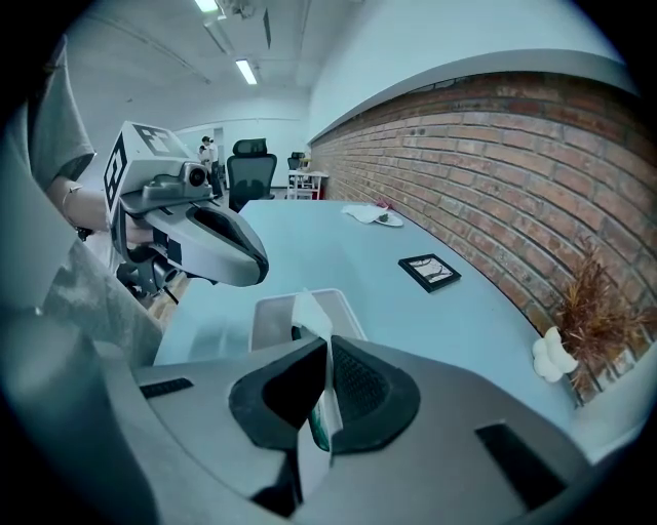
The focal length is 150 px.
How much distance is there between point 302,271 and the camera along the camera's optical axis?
0.33 m

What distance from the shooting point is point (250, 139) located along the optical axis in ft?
3.69

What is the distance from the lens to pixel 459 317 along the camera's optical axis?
0.833 ft

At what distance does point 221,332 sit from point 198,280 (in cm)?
14.6

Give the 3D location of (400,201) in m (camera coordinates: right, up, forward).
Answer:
(0.389, 0.335, 0.790)

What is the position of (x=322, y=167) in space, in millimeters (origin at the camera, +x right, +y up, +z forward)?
(-148, 1710, 2568)

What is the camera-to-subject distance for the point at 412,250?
459mm

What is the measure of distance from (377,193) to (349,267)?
33.99 inches

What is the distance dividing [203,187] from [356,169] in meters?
1.44

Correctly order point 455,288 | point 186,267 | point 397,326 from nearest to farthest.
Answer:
point 186,267 → point 397,326 → point 455,288

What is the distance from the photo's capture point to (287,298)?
19.5cm

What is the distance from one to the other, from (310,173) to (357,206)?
1.95 m

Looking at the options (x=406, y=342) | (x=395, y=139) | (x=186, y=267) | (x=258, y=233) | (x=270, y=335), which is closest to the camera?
(x=186, y=267)

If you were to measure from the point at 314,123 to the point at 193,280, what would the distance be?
3.53m

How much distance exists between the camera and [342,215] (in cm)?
64.4

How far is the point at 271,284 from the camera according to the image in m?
0.28

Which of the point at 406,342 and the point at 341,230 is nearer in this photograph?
the point at 406,342

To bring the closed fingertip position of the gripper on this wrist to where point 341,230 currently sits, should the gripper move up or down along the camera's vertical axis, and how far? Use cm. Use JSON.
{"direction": "up", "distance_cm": 16.0}

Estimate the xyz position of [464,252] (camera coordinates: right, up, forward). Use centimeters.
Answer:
(48.8, 3.2, 46.4)

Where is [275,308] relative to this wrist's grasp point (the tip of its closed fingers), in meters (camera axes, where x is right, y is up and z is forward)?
(-0.061, -0.004, 0.073)

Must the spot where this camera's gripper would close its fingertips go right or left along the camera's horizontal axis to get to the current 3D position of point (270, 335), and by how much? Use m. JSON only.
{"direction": "left", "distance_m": 0.057}

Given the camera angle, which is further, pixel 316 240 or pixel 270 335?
pixel 316 240

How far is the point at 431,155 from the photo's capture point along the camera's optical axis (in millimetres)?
539

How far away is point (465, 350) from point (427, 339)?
0.08 m

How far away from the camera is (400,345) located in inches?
8.23

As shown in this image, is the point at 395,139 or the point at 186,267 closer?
the point at 186,267

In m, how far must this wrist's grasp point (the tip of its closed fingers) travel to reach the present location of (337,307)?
0.09
